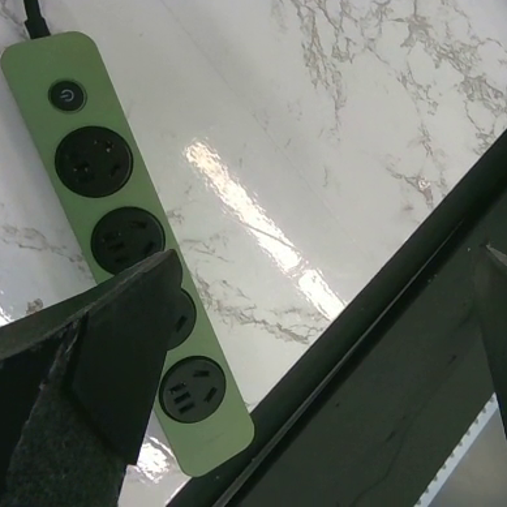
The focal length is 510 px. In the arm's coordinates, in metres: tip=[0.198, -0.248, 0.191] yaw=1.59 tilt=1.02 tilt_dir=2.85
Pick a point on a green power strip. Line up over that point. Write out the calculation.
Green power strip: pixel (56, 76)
Where the gripper would land: (195, 244)
Error right in the image ≈ -0.077 m
Error up in the image ≈ 0.087 m
Image right, in the arm's axes = (cos(yaw), sin(yaw)) = (cos(1.59), sin(1.59)) = (-0.019, 1.000)
Image up, in the arm's axes = (-sin(yaw), cos(yaw)) = (-1.000, -0.019)
Move = error right × image right + error up × image up = -0.077 × (-0.019, 1.000) + 0.087 × (-1.000, -0.019) = (-0.086, -0.079) m
Target = tip + move = (0.198, -0.248) + (-0.086, -0.079) = (0.112, -0.327) m
Distance to move = √((-0.086)² + (-0.079)²) = 0.117 m
Lined up already (within 0.02 m)? 0.117 ≥ 0.02, so no
